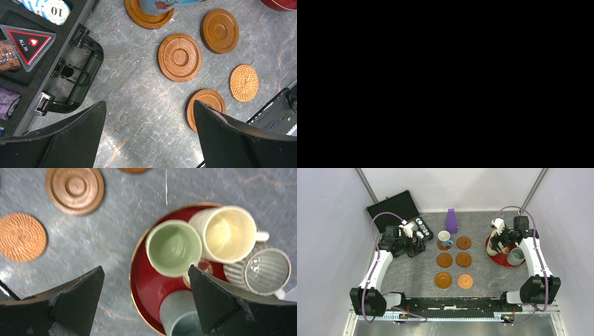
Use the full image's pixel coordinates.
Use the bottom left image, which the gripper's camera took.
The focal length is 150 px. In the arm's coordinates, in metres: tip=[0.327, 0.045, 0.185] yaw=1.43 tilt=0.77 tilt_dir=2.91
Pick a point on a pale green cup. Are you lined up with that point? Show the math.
Pale green cup: at (173, 248)
Where the gripper would land if lowered straight down: (140, 251)
Error right in the picture: about 0.072 m
Error up in the picture: about 0.005 m
Picture right, in the arm's axes = (cos(yaw), sin(yaw)) = (cos(1.43), sin(1.43)) = (0.140, 0.990)
Picture up, in the arm's axes = (-sin(yaw), cos(yaw)) = (-0.990, 0.140)
Move = error right * picture right + error up * picture up = 0.072 * (0.140, 0.990) + 0.005 * (-0.990, 0.140) = (0.005, 0.072) m
Goal = tip + move = (0.327, 0.045) + (0.005, 0.072) = (0.332, 0.117) m
Distance to move = sqrt(0.005^2 + 0.072^2) = 0.072 m
Lined up (within 0.02 m)? 0.072 >= 0.02, so no
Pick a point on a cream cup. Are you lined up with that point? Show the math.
Cream cup: at (228, 233)
Where the gripper would land if lowered straight down: (140, 251)
Error right in the picture: about 0.187 m
Error up in the picture: about 0.036 m
Picture right, in the arm's axes = (cos(yaw), sin(yaw)) = (cos(1.43), sin(1.43)) = (0.140, 0.990)
Picture up, in the arm's axes = (-sin(yaw), cos(yaw)) = (-0.990, 0.140)
Move = error right * picture right + error up * picture up = 0.187 * (0.140, 0.990) + 0.036 * (-0.990, 0.140) = (-0.009, 0.190) m
Goal = tip + move = (0.327, 0.045) + (-0.009, 0.190) = (0.318, 0.235) m
Distance to move = sqrt((-0.009)^2 + 0.190^2) = 0.190 m
Lined up (within 0.02 m)? 0.190 >= 0.02, so no
